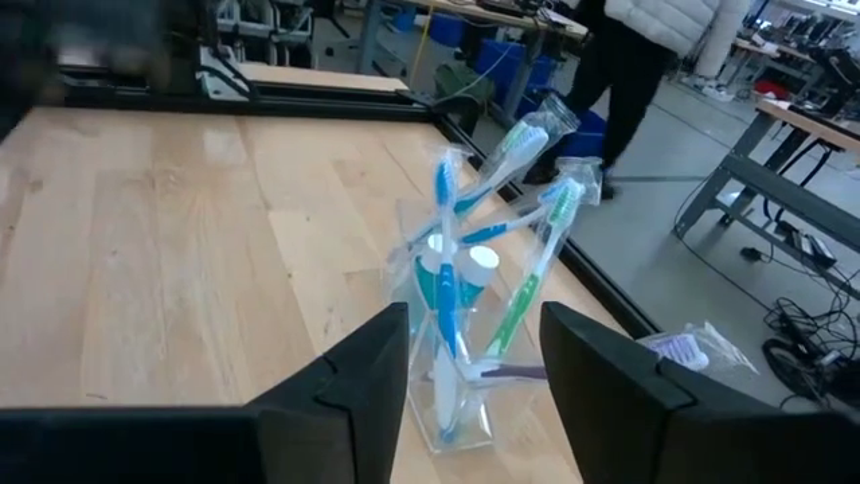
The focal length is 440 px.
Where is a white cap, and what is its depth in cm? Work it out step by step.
Position in the image: (479, 262)
Edge pixels: (464, 279), (494, 250)
Size in the image = sqrt((494 - 464)^2 + (279 - 250)^2) = 42 px
True size ≈ 3.1 cm
Distance from the camera = focal length * true size / size in the image = 440 * 3.1 / 42 = 32.5 cm
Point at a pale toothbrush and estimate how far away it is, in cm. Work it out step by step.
Position in the image: (562, 214)
Edge pixels: (493, 356), (576, 184)
Size in the image = sqrt((576 - 493)^2 + (356 - 184)^2) = 191 px
True size ≈ 12.4 cm
Distance from the camera = focal length * true size / size in the image = 440 * 12.4 / 191 = 28.6 cm
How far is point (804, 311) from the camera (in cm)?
218.1
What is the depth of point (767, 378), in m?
1.744
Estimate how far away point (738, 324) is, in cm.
199.7
